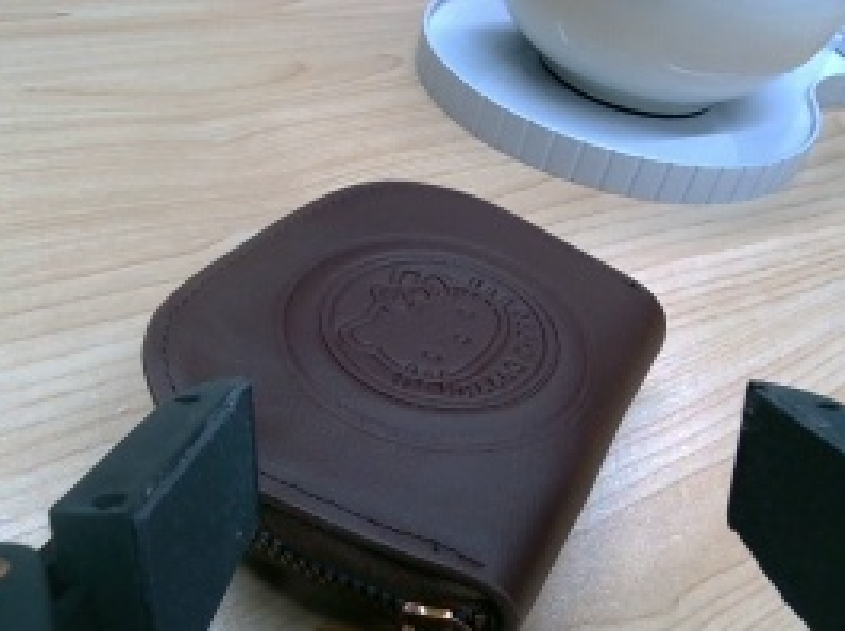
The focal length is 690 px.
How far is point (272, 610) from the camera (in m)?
0.128
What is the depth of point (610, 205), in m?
0.239
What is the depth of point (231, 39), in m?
0.276
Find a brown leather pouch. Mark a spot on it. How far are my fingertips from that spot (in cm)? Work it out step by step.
Where the fingertips would meet: pixel (486, 428), depth ≈ 11.4 cm
Brown leather pouch: pixel (438, 342), depth ≈ 13.8 cm
Ahead = object depth - fingertip depth = 13.8 - 11.4 = 2.4 cm
Right of the fingertips ≈ -0.7 cm
Down from the fingertips ≈ -1.5 cm
Distance = sqrt(ahead^2 + right^2 + down^2) = sqrt(2.4^2 + (-0.7)^2 + (-1.5)^2) = 2.9 cm
